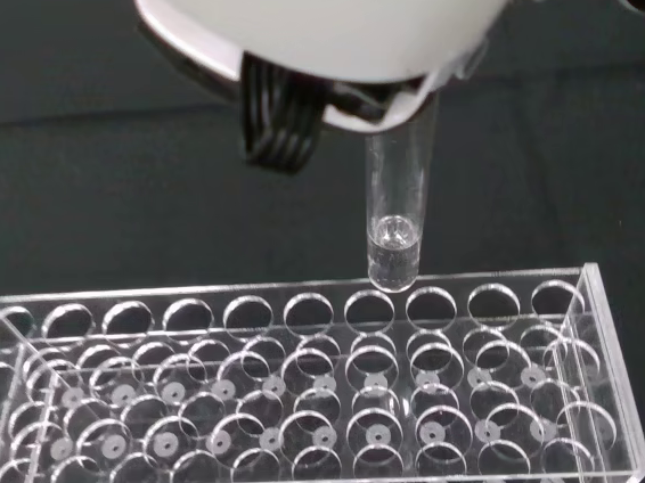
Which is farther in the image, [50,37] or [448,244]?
[50,37]

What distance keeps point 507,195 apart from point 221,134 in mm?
178

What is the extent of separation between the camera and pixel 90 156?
0.436m

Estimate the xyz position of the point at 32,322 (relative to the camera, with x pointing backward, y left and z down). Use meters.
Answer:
(-0.297, 0.122, 0.034)

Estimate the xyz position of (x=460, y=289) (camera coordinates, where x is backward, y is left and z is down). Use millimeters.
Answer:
(-274, -55, 19)

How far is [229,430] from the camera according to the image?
28.5cm

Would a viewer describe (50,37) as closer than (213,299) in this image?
No

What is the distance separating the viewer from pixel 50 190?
42.2 cm

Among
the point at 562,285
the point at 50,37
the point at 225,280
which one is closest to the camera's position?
the point at 562,285

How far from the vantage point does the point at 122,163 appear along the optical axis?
0.430 m

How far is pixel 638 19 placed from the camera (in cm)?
46.7

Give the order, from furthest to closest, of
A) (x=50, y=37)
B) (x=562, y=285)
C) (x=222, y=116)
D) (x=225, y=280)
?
(x=50, y=37) > (x=222, y=116) > (x=225, y=280) > (x=562, y=285)

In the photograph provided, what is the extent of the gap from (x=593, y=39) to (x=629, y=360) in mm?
235

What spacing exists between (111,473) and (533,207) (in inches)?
9.84

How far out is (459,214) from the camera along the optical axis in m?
0.383

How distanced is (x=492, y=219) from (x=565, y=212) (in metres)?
0.039

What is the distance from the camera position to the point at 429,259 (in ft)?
1.202

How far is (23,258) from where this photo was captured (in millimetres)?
393

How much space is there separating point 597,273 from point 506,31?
258 mm

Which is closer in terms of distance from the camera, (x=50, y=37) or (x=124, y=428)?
(x=124, y=428)

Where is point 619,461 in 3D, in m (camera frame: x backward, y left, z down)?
(-0.232, -0.099, 0.074)

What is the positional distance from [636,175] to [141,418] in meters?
0.289

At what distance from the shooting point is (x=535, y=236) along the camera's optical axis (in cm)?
36.9
